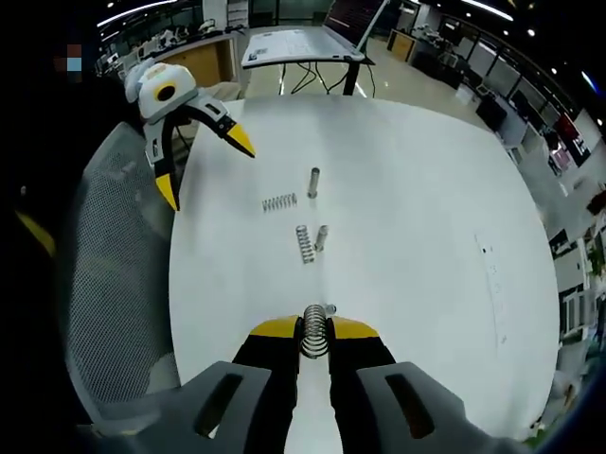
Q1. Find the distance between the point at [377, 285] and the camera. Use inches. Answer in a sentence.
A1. In this image, the depth of the point at [377, 285] is roughly 10.5 in.

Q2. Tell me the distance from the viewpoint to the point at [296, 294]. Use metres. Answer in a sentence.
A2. The distance between the lens and the point at [296, 294] is 0.253 m.

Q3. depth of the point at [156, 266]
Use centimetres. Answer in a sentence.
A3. Relative to the camera, the point at [156, 266] sits at a depth of 25.1 cm.

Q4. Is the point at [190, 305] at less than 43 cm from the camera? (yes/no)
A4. Yes.

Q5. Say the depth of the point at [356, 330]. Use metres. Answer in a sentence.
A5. Seen from the camera, the point at [356, 330] lies at a depth of 0.089 m.

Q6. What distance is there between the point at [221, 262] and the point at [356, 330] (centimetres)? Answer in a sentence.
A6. The straight-line distance between the point at [221, 262] and the point at [356, 330] is 22.7 cm.

